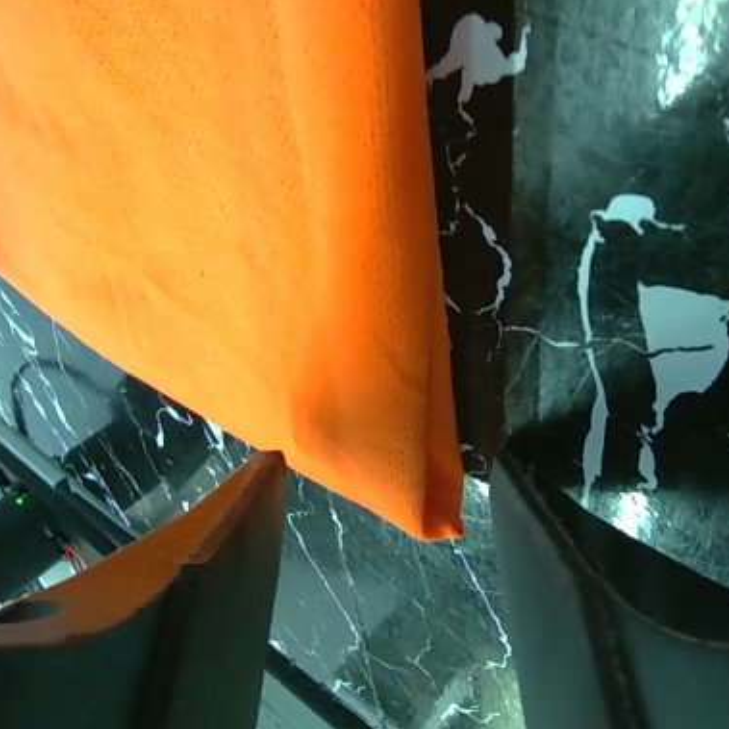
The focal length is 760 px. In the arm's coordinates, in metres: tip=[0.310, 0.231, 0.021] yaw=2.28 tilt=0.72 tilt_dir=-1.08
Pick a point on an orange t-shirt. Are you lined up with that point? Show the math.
Orange t-shirt: at (168, 93)
Where the gripper would land, going straight down: (387, 467)
Offset right in the picture ≈ -0.048 m
Offset up in the picture ≈ 0.064 m
Picture right, in the arm's axes = (cos(yaw), sin(yaw)) = (cos(2.28), sin(2.28)) = (-0.651, 0.759)
Picture up, in the arm's axes = (-sin(yaw), cos(yaw)) = (-0.759, -0.651)
Move = offset right × picture right + offset up × picture up = -0.048 × (-0.651, 0.759) + 0.064 × (-0.759, -0.651) = (-0.017, -0.078) m
Goal = tip + move = (0.310, 0.231) + (-0.017, -0.078) = (0.293, 0.153) m
Distance to move = √((-0.017)² + (-0.078)²) = 0.080 m
Lined up (within 0.02 m)? 0.080 ≥ 0.02, so no
